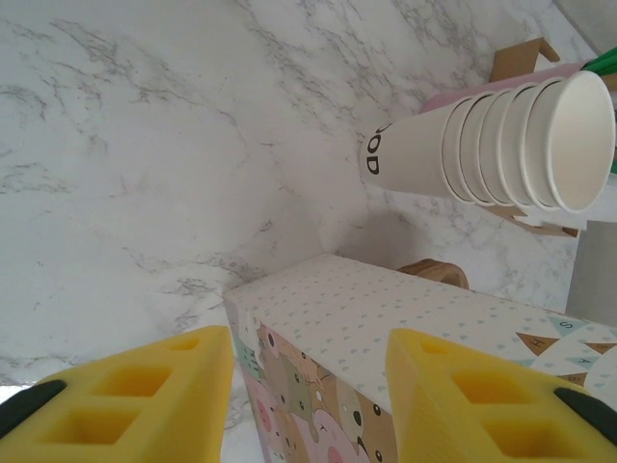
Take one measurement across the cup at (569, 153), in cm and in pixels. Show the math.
Actual span ≈ 8.1 cm
Edge pixels: (569, 78), (569, 211)
Span in the image = 211 - 78 = 133 px
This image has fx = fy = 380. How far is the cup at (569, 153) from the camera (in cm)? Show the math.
Depth = focal length × actual span / span in the image = 380 × 8.1 / 133 = 23.1 cm
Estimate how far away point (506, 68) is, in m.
0.476
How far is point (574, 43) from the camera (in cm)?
61.2
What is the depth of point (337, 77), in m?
0.360
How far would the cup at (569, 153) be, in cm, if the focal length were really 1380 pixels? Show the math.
Depth = focal length × actual span / span in the image = 1380 × 8.1 / 133 = 84.0 cm
